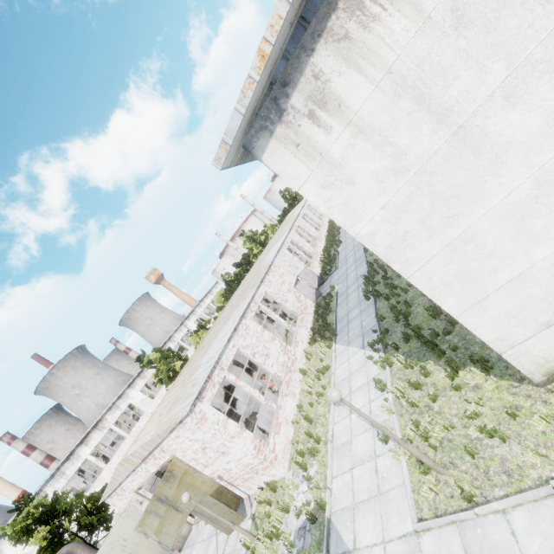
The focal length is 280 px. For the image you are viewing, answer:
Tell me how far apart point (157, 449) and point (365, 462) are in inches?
378

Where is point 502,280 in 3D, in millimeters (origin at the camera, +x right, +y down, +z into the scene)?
(4178, 72, 5133)

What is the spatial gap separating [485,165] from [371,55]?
2444 mm

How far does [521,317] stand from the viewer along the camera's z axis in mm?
5363

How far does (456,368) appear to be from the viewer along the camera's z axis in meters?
7.89

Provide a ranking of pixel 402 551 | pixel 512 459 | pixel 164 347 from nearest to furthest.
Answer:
pixel 512 459 < pixel 402 551 < pixel 164 347

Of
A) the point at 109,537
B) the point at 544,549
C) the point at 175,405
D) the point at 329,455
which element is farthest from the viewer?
the point at 109,537

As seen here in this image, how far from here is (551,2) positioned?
3490mm

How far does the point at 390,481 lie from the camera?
7531mm

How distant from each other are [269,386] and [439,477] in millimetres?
13472

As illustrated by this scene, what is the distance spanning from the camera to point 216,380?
42.0 ft

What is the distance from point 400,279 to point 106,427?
140 feet

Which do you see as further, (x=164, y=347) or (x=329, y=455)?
(x=164, y=347)

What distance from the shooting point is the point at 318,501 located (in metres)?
9.23

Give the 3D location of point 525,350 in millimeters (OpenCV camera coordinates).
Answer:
(5061, 1493, 5652)

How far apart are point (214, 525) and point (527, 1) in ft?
58.0

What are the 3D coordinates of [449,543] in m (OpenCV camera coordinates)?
(3.50, 5.40, 5.62)

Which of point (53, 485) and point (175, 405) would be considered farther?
point (53, 485)

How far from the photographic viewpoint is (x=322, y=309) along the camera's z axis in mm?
20938

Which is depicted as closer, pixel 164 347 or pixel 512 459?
pixel 512 459

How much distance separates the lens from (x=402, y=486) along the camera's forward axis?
710 cm

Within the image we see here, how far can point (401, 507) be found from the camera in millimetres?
6793

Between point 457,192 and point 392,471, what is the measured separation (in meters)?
7.46
